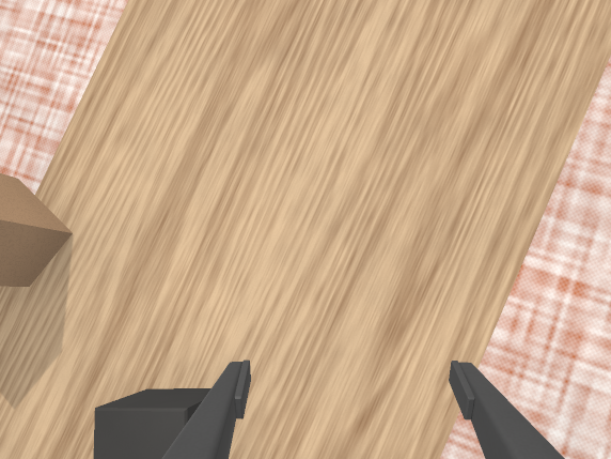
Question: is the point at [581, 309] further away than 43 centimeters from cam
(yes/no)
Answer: No.

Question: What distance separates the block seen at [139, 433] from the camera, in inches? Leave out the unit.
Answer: 9.2

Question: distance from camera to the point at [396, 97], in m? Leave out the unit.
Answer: 0.283

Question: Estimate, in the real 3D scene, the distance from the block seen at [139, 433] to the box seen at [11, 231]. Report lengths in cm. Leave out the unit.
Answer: 14.3

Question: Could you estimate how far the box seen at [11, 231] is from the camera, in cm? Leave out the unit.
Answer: 27.4

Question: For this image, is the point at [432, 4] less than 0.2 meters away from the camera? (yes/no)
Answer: No.

